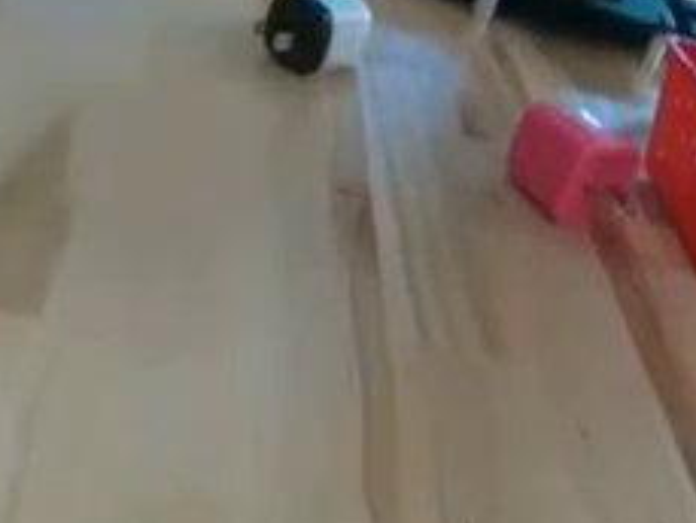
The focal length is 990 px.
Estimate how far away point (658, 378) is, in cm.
32.0
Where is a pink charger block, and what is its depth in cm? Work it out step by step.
Position in the image: (569, 162)
Edges: (512, 141), (618, 194)
Span in pixels = √((618 - 512)² + (194 - 141)²) = 119 px
True span ≈ 4.6 cm
Depth = focal length × true span / span in pixels = 990 × 4.6 / 119 = 38.3 cm
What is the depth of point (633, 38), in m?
0.574
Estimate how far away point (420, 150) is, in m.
0.395
